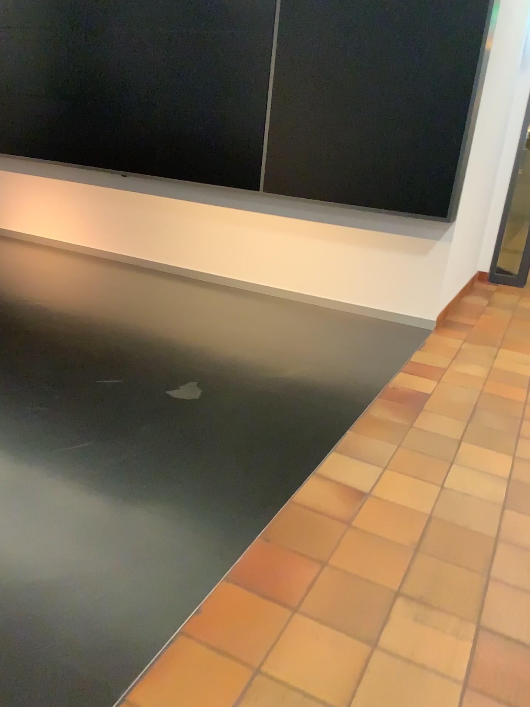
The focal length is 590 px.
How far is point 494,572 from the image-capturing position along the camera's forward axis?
2032 mm

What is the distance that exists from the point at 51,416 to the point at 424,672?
6.33 ft

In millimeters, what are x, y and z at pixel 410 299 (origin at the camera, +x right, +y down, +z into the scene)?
(1172, -437, 4742)

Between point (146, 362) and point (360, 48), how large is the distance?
8.86 ft

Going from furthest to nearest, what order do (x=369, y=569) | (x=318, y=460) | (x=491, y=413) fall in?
(x=491, y=413) → (x=318, y=460) → (x=369, y=569)

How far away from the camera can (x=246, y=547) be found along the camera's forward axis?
2.04m

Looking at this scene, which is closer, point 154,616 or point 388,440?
point 154,616

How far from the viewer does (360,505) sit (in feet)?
7.66

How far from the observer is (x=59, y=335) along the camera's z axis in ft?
12.6

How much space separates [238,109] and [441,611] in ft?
13.3

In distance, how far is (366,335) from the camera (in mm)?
4409

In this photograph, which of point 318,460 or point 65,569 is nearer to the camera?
point 65,569

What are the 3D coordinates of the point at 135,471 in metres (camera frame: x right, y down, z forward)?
(-0.53, 0.48, 2.40)

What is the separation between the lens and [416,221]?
437 cm

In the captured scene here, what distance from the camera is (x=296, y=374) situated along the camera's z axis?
358cm

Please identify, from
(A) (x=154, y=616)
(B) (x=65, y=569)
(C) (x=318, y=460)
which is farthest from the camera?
(C) (x=318, y=460)

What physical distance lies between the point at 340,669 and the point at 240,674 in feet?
0.89

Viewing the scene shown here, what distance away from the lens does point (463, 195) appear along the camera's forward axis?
424 centimetres

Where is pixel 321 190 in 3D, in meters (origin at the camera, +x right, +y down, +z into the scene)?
(0.44, -1.27, 4.58)

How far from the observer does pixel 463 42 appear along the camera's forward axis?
12.7 feet

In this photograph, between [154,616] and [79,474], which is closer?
[154,616]

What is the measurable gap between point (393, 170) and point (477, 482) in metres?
2.55

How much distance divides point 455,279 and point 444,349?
31.2 inches
